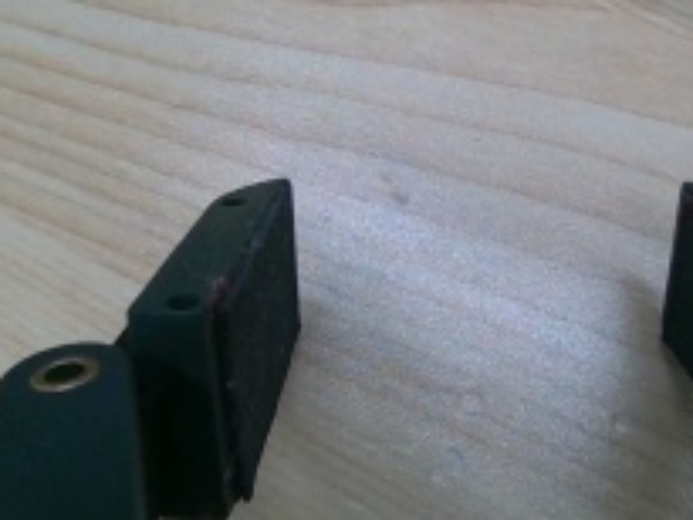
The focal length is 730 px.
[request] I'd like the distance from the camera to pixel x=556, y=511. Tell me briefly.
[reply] Somewhere near 3.7 inches.
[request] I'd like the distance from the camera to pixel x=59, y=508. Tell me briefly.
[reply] Somewhere near 2.0 inches.
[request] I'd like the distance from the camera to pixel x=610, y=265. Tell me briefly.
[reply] Somewhere near 4.3 inches.
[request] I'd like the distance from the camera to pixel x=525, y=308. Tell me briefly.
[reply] Somewhere near 4.2 inches.
